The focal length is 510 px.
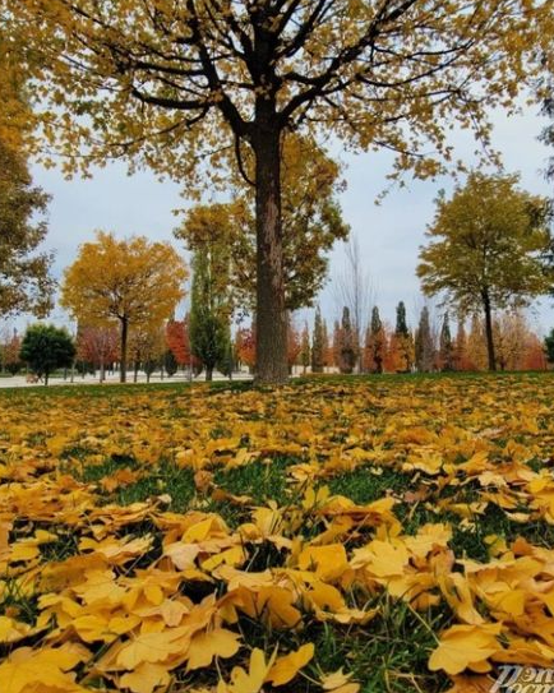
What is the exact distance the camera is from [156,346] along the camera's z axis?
44.6 meters

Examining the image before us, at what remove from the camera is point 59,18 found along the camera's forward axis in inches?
225

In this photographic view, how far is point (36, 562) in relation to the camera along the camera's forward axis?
120 centimetres

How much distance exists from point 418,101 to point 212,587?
795 cm

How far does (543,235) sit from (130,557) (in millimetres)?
20100

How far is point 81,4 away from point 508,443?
715 cm

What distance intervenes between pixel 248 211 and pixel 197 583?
50.7 feet

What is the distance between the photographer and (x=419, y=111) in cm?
739

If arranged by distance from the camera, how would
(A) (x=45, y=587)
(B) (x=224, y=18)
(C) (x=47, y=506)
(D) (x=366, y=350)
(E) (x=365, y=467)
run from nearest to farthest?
1. (A) (x=45, y=587)
2. (C) (x=47, y=506)
3. (E) (x=365, y=467)
4. (B) (x=224, y=18)
5. (D) (x=366, y=350)

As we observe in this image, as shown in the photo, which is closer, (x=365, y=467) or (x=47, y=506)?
(x=47, y=506)

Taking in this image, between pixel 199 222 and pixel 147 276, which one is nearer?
pixel 199 222

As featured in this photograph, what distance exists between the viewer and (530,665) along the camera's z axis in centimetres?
76

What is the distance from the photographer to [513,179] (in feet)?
71.8

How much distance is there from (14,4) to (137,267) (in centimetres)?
1830

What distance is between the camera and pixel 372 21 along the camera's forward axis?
6.42 metres

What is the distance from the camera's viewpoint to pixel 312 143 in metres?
9.68

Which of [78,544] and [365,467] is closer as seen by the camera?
[78,544]

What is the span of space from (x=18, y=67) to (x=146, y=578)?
671 cm

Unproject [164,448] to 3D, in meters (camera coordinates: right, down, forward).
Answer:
(-0.56, 0.51, 2.53)

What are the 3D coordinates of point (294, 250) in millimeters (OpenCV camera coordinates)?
(553, -3092, 16219)

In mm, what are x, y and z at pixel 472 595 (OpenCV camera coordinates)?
(364, 462, 952)

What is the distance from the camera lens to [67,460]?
2443mm

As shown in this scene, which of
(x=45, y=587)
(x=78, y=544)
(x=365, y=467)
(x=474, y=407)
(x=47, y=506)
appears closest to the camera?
(x=45, y=587)
